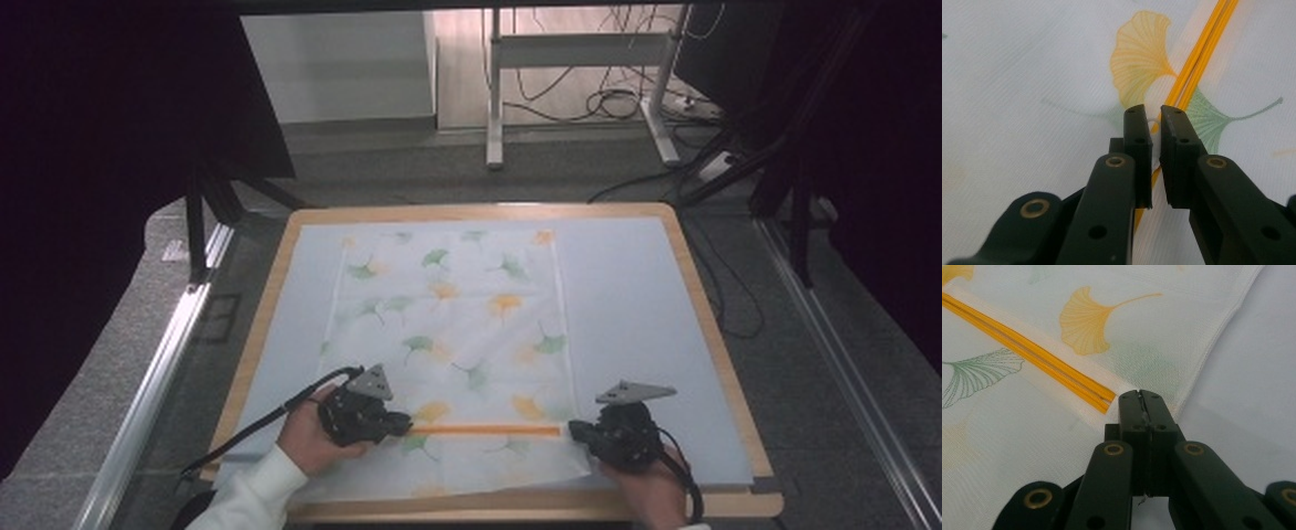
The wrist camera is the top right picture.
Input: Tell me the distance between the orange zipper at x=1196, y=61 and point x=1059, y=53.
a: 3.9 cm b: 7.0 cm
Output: b
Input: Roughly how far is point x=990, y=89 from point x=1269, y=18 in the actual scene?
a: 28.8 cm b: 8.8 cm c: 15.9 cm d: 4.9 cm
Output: c
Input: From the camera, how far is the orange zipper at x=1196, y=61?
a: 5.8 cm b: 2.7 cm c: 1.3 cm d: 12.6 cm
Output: d
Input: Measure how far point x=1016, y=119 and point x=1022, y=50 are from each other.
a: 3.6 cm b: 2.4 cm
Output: a
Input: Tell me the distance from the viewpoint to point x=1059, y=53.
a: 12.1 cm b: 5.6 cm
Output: a
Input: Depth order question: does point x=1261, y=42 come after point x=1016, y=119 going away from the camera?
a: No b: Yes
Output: b
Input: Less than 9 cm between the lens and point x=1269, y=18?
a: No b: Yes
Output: a
